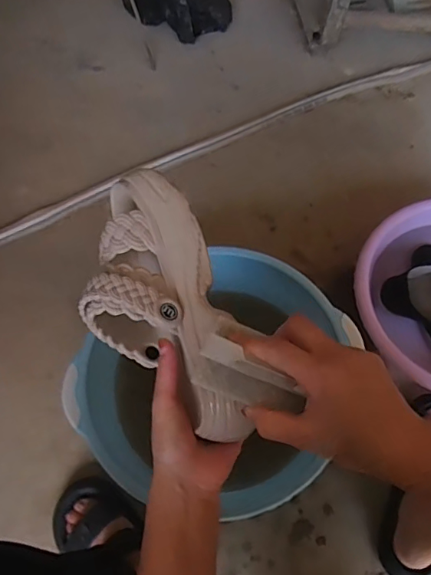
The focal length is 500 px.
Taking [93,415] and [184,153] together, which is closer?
[93,415]

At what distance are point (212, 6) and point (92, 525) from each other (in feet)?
3.620

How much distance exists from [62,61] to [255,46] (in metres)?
0.451

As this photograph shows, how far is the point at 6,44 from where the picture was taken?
4.056ft

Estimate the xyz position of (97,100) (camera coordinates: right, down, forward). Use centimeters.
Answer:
(-26.2, -41.7, 114.8)

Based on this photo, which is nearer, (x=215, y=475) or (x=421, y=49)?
(x=215, y=475)

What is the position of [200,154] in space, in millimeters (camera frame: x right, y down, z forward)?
(-30, -273, 1040)

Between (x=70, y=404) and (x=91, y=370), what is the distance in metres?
0.052

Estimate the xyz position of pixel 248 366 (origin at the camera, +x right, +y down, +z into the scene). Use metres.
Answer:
(0.024, 0.058, 0.365)

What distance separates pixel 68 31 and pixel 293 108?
58.8cm

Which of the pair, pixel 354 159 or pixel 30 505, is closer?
pixel 30 505

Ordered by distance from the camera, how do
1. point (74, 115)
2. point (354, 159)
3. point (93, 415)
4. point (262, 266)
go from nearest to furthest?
1. point (93, 415)
2. point (262, 266)
3. point (354, 159)
4. point (74, 115)

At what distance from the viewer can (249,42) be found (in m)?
1.167

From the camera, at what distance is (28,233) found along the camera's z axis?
38.52 inches

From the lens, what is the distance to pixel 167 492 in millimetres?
403

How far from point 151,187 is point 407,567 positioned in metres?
0.601

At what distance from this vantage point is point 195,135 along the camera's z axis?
3.622 feet

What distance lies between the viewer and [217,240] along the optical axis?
954mm

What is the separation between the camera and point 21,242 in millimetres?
971

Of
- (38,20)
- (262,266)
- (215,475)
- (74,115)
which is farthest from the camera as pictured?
(38,20)

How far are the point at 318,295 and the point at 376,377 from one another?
0.379 metres

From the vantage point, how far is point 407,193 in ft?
3.253

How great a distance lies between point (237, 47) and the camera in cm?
116.2
